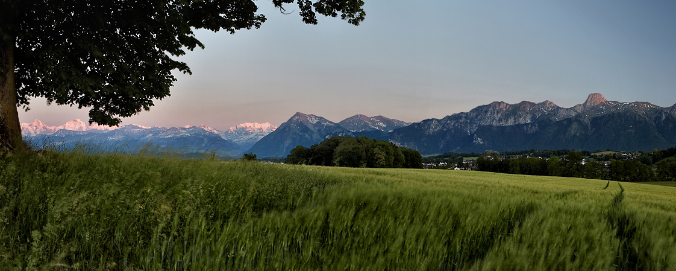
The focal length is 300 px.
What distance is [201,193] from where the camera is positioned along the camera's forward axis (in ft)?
13.7

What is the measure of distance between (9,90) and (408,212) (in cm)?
976

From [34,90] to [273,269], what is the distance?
10425 millimetres

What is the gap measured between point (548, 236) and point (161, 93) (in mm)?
9600

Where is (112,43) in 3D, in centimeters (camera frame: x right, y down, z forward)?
(-589, -241, 779)

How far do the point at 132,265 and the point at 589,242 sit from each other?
16.5 ft

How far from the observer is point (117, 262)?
2.89 metres

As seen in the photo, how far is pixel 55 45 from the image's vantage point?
24.5 feet

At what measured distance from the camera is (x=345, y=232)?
12.0 feet

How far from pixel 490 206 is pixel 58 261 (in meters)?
5.59

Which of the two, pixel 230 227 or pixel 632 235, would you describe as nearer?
pixel 230 227

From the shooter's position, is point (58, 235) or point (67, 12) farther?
point (67, 12)

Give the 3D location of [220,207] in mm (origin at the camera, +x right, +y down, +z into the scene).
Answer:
(-1718, 1043, 4390)

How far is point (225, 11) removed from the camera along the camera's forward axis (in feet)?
30.4

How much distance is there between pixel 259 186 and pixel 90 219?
2890mm

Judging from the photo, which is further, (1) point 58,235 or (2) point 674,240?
(2) point 674,240

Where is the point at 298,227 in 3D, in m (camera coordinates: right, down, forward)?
(-0.48, 1.10, 3.63)

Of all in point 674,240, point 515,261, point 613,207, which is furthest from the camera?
point 613,207

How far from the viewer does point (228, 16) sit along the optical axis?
31.2 ft

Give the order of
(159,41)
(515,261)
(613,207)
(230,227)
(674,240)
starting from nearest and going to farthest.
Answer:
(515,261) → (230,227) → (674,240) → (613,207) → (159,41)

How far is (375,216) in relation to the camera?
424cm

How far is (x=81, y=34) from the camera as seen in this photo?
7.43 m

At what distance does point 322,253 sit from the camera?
3.19 meters
